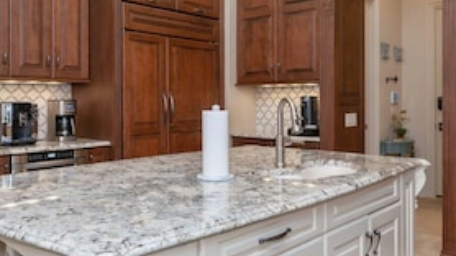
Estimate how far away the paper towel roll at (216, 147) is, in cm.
189.0
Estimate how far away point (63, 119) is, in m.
4.141
